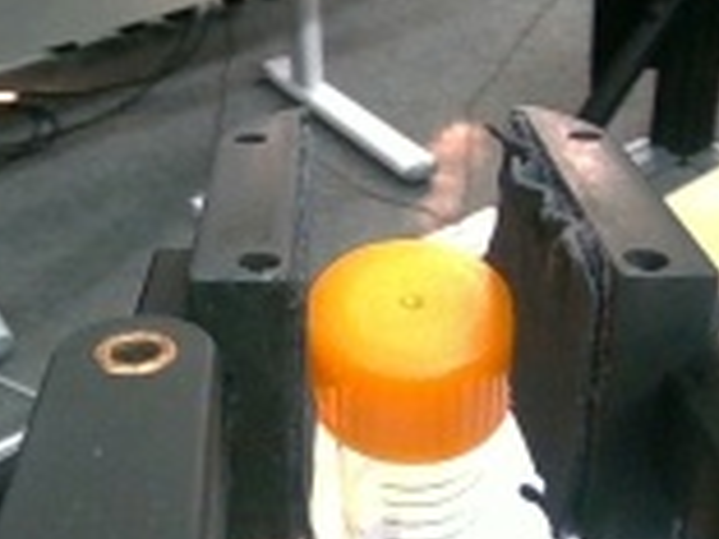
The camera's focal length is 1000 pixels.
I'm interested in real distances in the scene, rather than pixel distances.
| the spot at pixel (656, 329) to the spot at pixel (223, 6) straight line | 229.9 centimeters. |
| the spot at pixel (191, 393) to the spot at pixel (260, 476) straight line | 1.9 centimeters. |
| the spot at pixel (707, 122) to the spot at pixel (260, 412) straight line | 169.5 centimeters. |
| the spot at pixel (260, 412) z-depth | 8.0 centimeters. |
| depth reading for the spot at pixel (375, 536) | 9.4 centimeters. |
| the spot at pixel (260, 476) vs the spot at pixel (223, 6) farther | The spot at pixel (223, 6). |
